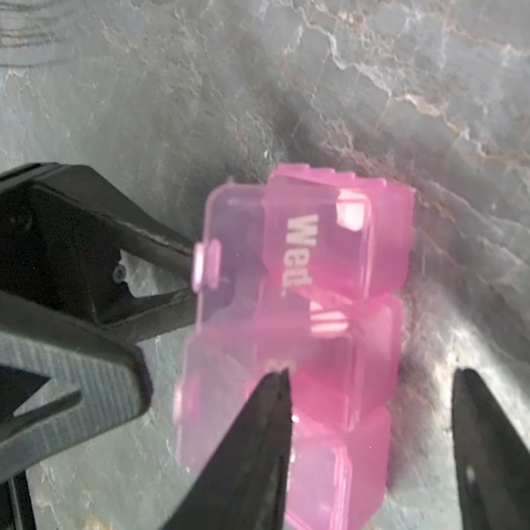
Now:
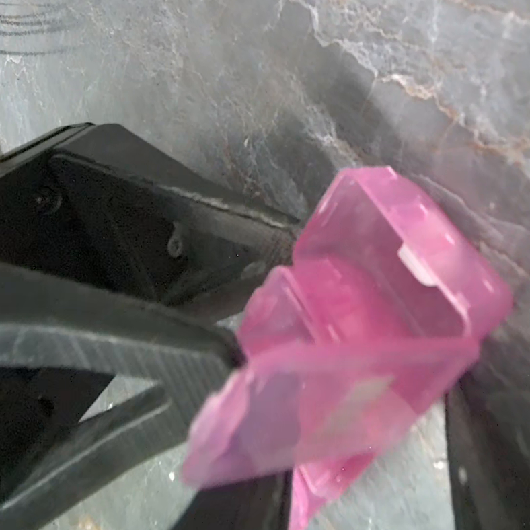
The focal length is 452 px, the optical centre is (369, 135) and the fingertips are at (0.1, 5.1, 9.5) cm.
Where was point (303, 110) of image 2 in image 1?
[322, 125]
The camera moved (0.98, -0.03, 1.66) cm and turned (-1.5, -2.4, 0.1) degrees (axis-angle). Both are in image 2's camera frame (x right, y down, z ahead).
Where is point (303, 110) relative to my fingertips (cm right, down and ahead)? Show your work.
Match in image 1: (322, 125)
Lens distortion: small
With the camera's turn undone = (322, 125) rotated by (1.5, 2.4, -0.1) degrees = (341, 113)
Parallax in x = 341 - 303 = 38 px
Pixels from centre = 341 - 369 = -28 px
Depth = (focal length * move right - pixels from centre * move ahead) / parallax = (452 * 0.98 - (-28) * 1.66) / 38 = (442.96 - (-46.48)) / 38 = 489.44 / 38 = 12.9 cm
Right of the camera = (x - centre x) * depth / focal length = (303 - 369) * 12.9 / 452 = -1.9 cm
Down from the camera = (y - centre y) * depth / focal length = (110 - 135) * 12.9 / 452 = -0.7 cm
Offset = (right, down, depth) - fingertips = (-1.9, -0.7, 12.9) - (0.1, 5.1, 9.5) = (-2.0, -5.8, 3.4) cm
Between the fingers? no
